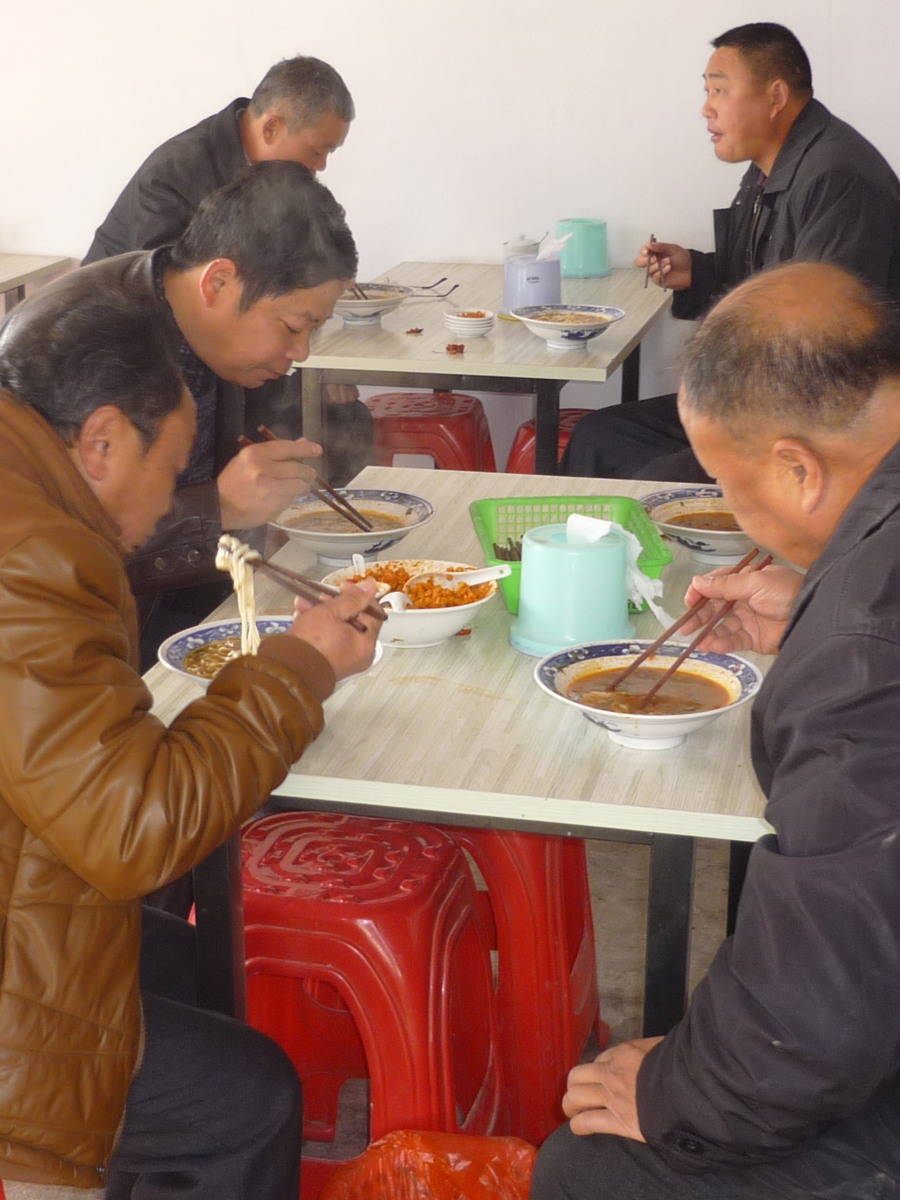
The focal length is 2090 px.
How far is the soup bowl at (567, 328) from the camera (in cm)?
414.0
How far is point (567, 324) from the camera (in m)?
4.11
